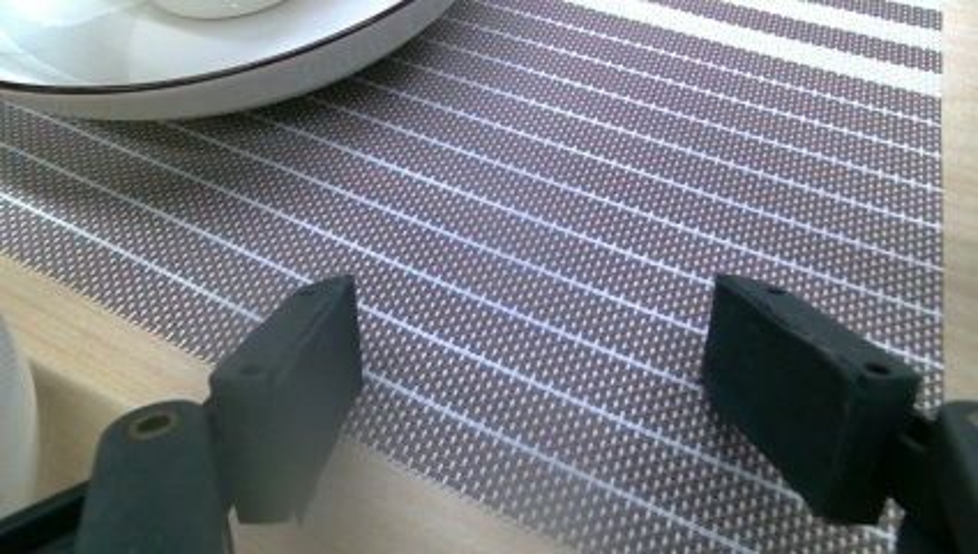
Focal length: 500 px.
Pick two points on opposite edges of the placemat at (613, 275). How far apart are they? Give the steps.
True size ≈ 20.9 cm
Endpoints: (51, 275), (939, 275)
Size in the image = 939 - 51 = 888 px
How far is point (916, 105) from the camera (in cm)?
14.3
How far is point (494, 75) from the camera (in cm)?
15.2
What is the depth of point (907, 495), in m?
0.062
